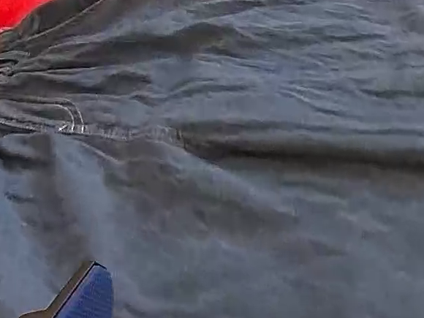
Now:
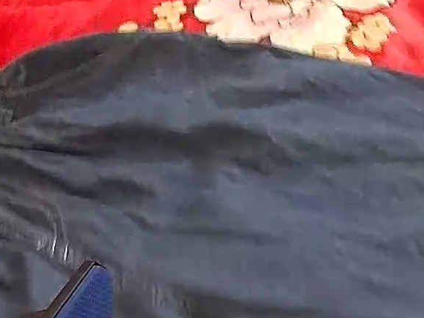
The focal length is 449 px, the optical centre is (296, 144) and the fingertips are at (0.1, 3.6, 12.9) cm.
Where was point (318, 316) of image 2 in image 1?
[284, 127]
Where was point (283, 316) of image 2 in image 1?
[255, 128]
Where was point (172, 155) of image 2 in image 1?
[162, 53]
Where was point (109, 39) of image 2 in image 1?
out of view
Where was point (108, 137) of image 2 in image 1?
[112, 49]
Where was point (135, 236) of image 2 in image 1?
[138, 108]
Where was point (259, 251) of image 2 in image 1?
[235, 95]
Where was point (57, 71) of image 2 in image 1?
[65, 17]
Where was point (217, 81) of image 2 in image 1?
[193, 3]
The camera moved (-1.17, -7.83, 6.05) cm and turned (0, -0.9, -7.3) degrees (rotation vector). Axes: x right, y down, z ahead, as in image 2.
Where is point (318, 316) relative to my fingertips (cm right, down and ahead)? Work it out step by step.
Same point in image 1: (284, 127)
Lens distortion: noticeable, but triangulation still works here
Without the rotation = (284, 127) rotated by (0, 0.9, 7.3) degrees = (293, 126)
Shift in y = 126 - 316 = -190 px
Pixels from centre = 126 - 144 = -18 px
Depth = (focal length * move down - pixels from centre * move ahead) / shift = (449 * (-7.83) - (-18) * 6.05) / (-190) = (-3515.67 - (-108.9)) / (-190) = -3406.77 / (-190) = 17.9 cm
Right of the camera: about 0.9 cm
Down from the camera: about 7.3 cm
From the fingertips = (right, down, depth) - fingertips = (0.9, 7.3, 17.9) - (0.1, 3.6, 12.9) = (0.8, 3.7, 5.0) cm
Between the fingers? no
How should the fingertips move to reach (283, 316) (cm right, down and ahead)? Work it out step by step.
Same point in image 1: (255, 128)
Lens distortion: noticeable, but triangulation still works here
Without the rotation = (255, 128) rotated by (0, 0.9, 7.3) degrees = (264, 123)
Shift in y = 123 - 316 = -193 px
Pixels from centre = 123 - 144 = -21 px
Depth = (focal length * move down - pixels from centre * move ahead) / shift = (449 * (-7.83) - (-21) * 6.05) / (-193) = (-3515.67 - (-127.05)) / (-193) = -3388.62 / (-193) = 17.6 cm
Right of the camera: about -0.6 cm
Down from the camera: about 7.1 cm
From the fingertips = (right, down, depth) - fingertips = (-0.6, 7.1, 17.6) - (0.1, 3.6, 12.9) = (-0.7, 3.5, 4.7) cm
Between the fingers? no
